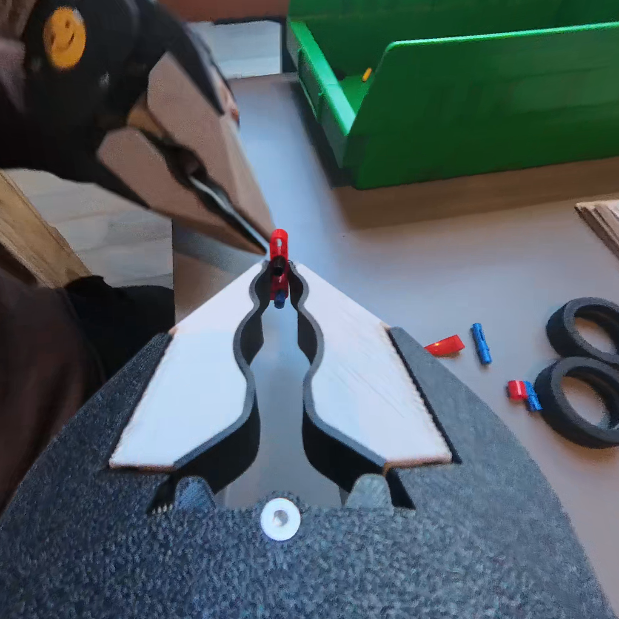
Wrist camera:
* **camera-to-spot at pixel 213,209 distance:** 0.166 m
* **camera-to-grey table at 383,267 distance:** 0.231 m
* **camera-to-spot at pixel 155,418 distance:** 0.069 m
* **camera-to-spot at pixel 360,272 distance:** 0.227 m
